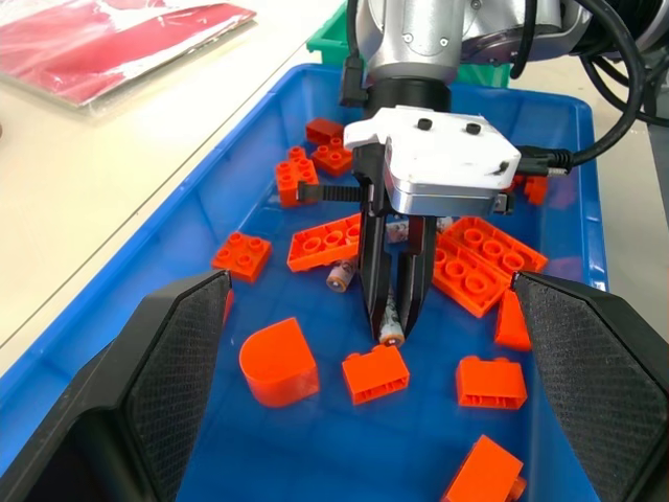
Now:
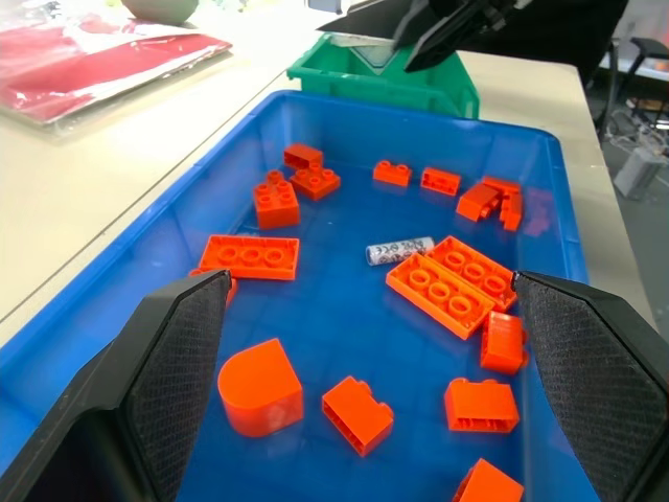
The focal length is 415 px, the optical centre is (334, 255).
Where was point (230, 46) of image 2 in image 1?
[254, 14]
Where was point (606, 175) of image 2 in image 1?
[647, 141]
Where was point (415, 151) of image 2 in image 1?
hidden
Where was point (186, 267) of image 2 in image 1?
[212, 248]
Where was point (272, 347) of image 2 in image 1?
[289, 326]
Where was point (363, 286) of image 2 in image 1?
hidden
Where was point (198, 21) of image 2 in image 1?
out of view
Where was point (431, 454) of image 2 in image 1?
[439, 427]
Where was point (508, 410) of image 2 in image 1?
[517, 388]
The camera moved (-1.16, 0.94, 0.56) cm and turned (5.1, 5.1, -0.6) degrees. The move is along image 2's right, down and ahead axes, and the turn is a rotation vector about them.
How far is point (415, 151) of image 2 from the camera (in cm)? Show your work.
Match in image 1: hidden, so can't triangulate
Estimated depth: about 33.3 cm
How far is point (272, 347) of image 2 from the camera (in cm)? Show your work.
Match in image 1: (289, 326)
Lens distortion: small
With the camera's turn undone = (289, 326) rotated by (-5.1, -5.1, 0.6) degrees = (249, 365)
Parallax in x = 249 - 272 = -23 px
Pixels from centre = 249 - 334 = -85 px
Depth = (focal length * move right - pixels from centre * move ahead) / parallax = (415 * (-1.16) - (-85) * 0.56) / (-23) = (-481.4 - (-47.6)) / (-23) = -433.8 / (-23) = 18.9 cm
